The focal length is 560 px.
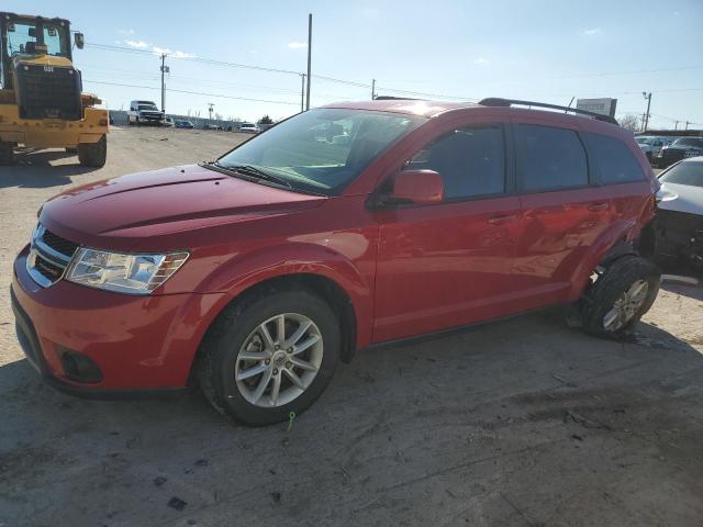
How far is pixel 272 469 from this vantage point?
2.73 metres

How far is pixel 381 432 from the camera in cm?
311

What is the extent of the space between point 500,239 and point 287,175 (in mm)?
1481

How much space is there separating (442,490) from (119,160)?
1386cm

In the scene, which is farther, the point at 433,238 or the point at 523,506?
the point at 433,238

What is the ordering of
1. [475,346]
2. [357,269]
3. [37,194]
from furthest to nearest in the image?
[37,194] → [475,346] → [357,269]

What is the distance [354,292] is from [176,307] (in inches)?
39.0

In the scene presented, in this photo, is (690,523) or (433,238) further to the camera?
(433,238)

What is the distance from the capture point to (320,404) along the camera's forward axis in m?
3.36

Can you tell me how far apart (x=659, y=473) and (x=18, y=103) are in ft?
41.6

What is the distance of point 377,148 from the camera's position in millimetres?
3422

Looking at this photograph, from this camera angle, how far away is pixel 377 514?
2.47m

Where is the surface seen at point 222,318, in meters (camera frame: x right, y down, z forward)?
(-0.64, 0.27, 2.78)

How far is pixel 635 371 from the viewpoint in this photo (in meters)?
4.20

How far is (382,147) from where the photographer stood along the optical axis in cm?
340

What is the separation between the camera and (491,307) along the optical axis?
393 cm

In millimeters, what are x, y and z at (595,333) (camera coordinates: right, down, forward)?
(2065, 589, 4754)

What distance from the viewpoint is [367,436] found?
10.0ft

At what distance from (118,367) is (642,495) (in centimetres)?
258

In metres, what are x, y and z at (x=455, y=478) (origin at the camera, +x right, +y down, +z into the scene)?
(0.51, 1.05, 2.75)

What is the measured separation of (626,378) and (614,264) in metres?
1.06

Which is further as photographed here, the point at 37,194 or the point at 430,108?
the point at 37,194

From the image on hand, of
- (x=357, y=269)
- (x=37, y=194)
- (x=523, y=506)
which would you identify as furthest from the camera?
(x=37, y=194)
